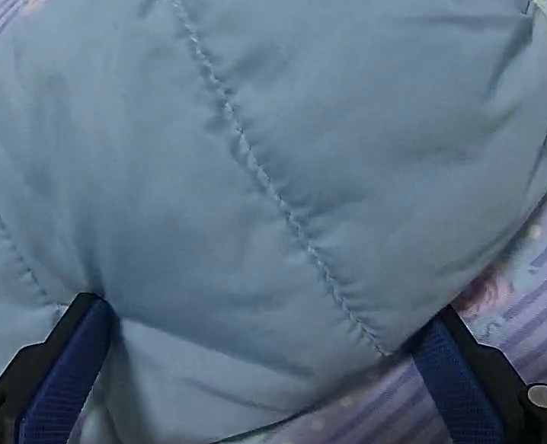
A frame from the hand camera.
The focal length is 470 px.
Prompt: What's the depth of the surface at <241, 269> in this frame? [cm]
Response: It's about 9 centimetres away.

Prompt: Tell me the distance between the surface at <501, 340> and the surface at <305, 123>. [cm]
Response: Straight line: 7 centimetres.

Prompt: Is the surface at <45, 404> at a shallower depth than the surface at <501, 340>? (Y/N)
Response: Y

